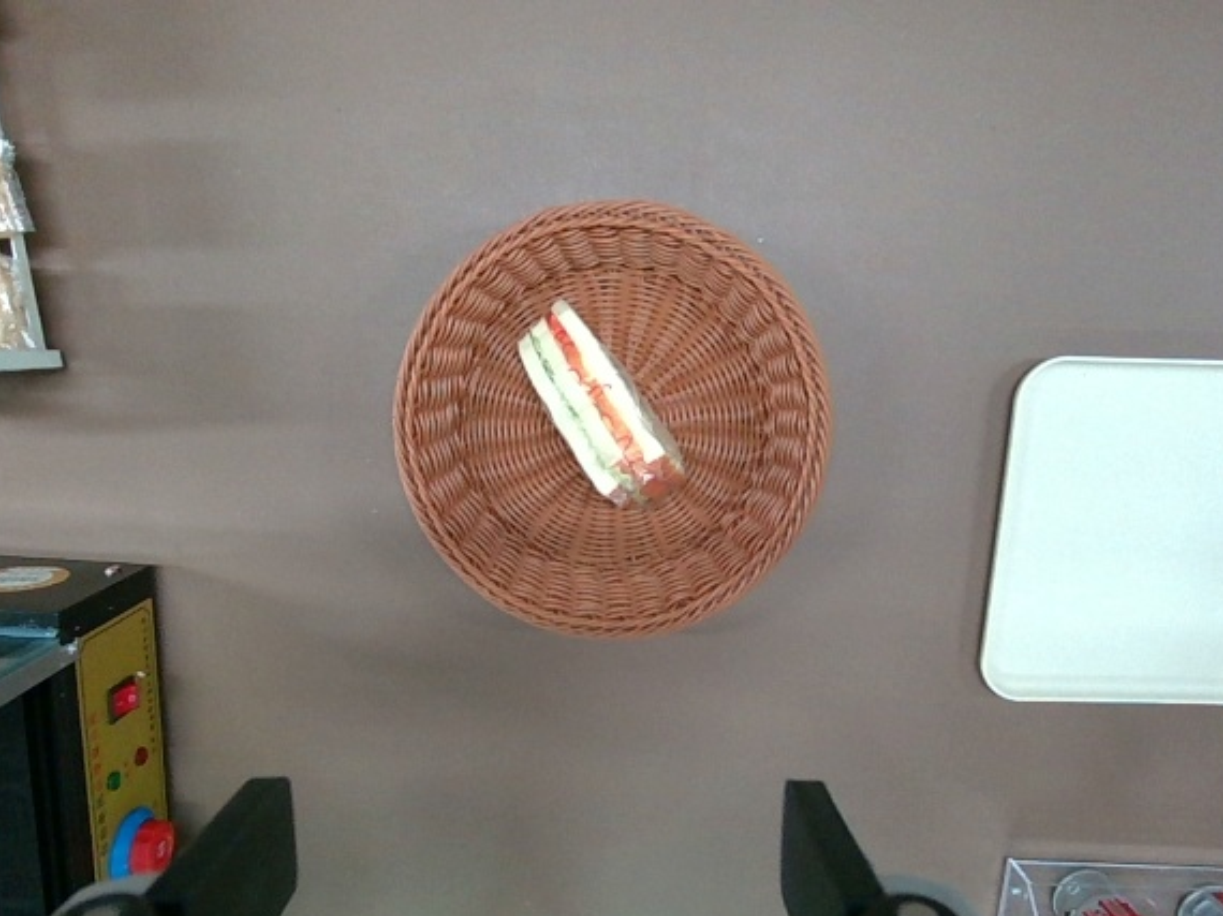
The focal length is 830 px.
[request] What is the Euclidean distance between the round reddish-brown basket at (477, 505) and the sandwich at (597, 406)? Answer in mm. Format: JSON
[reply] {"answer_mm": 145}
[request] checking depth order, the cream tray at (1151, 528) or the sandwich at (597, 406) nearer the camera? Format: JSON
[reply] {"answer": "sandwich"}
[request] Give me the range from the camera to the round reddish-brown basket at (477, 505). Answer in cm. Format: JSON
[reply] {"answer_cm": 61}
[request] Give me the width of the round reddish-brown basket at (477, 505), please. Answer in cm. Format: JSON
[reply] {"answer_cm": 29}
